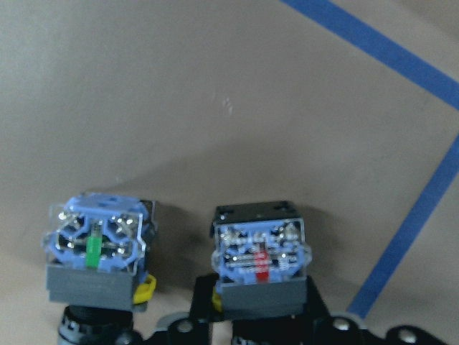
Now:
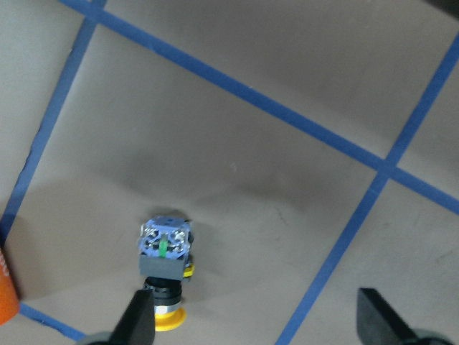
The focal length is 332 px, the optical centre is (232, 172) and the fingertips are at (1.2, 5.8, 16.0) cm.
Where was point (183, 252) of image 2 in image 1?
[134, 257]
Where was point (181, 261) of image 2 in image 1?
[129, 274]
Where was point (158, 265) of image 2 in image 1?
[84, 284]
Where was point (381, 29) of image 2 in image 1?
out of view
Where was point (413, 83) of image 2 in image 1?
out of view
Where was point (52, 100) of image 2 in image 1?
out of view
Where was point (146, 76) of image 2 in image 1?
out of view
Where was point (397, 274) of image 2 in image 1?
out of view
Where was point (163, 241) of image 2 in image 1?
[94, 236]
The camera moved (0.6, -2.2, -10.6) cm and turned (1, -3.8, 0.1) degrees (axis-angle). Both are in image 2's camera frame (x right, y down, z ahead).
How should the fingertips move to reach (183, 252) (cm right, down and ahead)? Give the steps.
Match in image 1: (134, 257)
Lens distortion: small
Without the rotation = (134, 257) rotated by (-1, 3.8, -0.1) degrees = (157, 262)
Disparity in x = 157 - 183 = -26 px
Pixels from centre = 157 - 232 = -75 px
Depth = (focal length * move right - pixels from centre * move ahead) / disparity = (332 * 0.6 - (-75) * (-10.6)) / (-26) = (199.2 - 795) / (-26) = -595.8 / (-26) = 22.9 cm
Right of the camera = (x - centre x) * depth / focal length = (183 - 232) * 22.9 / 332 = -3.4 cm
Down from the camera = (y - centre y) * depth / focal length = (252 - 172) * 22.9 / 332 = 5.5 cm
From the fingertips = (right, down, depth) - fingertips = (-3.4, 5.5, 22.9) - (1.2, 5.8, 16.0) = (-4.6, -0.3, 6.9) cm
Would the fingertips close on that exact spot? no
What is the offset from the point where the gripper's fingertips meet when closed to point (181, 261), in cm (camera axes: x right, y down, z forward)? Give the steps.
Match in image 1: (129, 274)
Lens distortion: small
Without the rotation = (129, 274) rotated by (-1, 3.8, -0.1) degrees = (152, 279)
Disparity in x = 152 - 181 = -29 px
Pixels from centre = 152 - 232 = -80 px
Depth = (focal length * move right - pixels from centre * move ahead) / disparity = (332 * 0.6 - (-80) * (-10.6)) / (-29) = (199.2 - 848) / (-29) = -648.8 / (-29) = 22.4 cm
Right of the camera = (x - centre x) * depth / focal length = (181 - 232) * 22.4 / 332 = -3.4 cm
Down from the camera = (y - centre y) * depth / focal length = (261 - 172) * 22.4 / 332 = 6.0 cm
From the fingertips = (right, down, depth) - fingertips = (-3.4, 6.0, 22.4) - (1.2, 5.8, 16.0) = (-4.6, 0.2, 6.4) cm
Would the fingertips close on that exact spot? no
